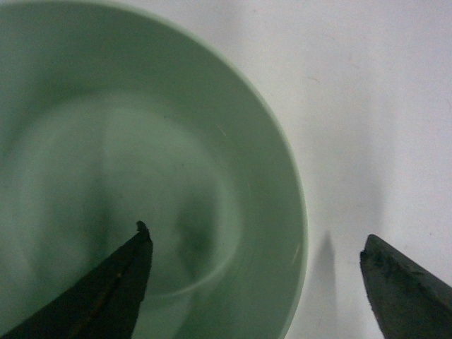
> How far are you from the green bowl at (142,177)? Measure from the fingertips. Answer in centimetres.
5.2 cm
